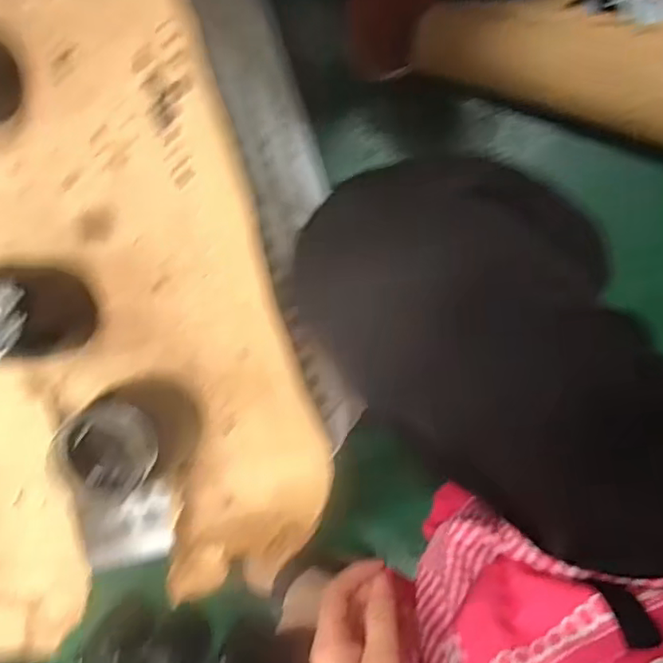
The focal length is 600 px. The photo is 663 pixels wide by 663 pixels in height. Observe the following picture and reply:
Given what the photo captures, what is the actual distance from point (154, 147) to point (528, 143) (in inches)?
16.63

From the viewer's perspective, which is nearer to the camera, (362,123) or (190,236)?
(190,236)

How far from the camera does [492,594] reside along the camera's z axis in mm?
424

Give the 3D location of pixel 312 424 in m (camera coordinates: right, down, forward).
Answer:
(-0.011, 0.058, 0.377)

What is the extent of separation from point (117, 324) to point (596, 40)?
19.01 inches

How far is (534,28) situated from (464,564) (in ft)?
1.64

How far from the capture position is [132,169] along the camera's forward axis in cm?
41.4

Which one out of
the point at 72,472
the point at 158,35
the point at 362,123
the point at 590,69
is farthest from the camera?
the point at 362,123

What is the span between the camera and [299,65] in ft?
2.26

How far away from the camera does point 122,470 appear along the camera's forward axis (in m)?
0.35

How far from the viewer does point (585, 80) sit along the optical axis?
0.56 meters

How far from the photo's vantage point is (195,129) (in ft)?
1.30

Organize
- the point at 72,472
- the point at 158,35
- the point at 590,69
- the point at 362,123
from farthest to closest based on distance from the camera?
1. the point at 362,123
2. the point at 590,69
3. the point at 158,35
4. the point at 72,472

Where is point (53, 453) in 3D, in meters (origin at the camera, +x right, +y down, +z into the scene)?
(-0.157, 0.070, 0.349)

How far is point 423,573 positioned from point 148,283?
0.35 meters

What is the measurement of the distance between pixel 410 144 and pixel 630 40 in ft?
0.83

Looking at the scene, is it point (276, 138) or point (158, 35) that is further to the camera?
point (276, 138)

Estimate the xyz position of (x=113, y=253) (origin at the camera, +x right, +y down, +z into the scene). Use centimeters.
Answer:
(-15.0, -5.3, 42.5)

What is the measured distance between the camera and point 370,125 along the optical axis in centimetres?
69.7

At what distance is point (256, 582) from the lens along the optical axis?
2.364 ft

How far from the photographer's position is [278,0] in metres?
0.67

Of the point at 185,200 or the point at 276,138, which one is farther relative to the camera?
the point at 276,138

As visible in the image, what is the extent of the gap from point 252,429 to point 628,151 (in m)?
0.48
